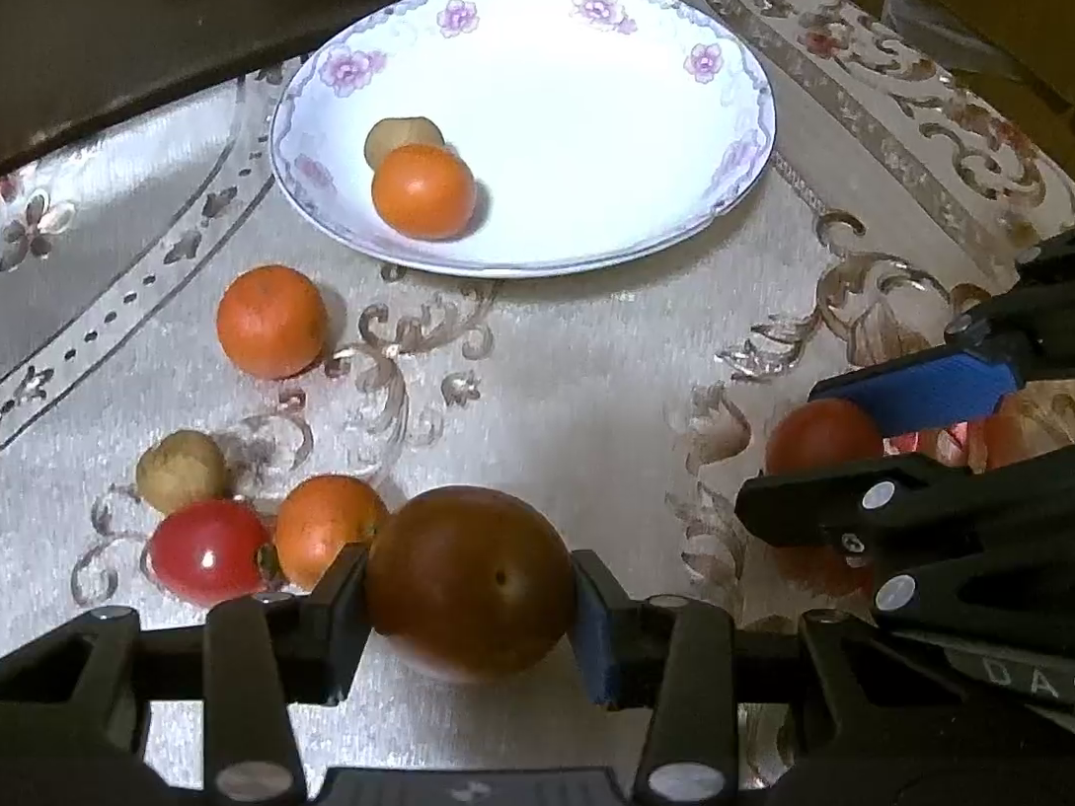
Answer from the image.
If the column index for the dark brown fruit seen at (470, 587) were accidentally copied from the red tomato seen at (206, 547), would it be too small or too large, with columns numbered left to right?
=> Too small
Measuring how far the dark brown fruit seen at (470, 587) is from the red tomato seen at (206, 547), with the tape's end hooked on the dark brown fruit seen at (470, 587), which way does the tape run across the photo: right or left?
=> Left
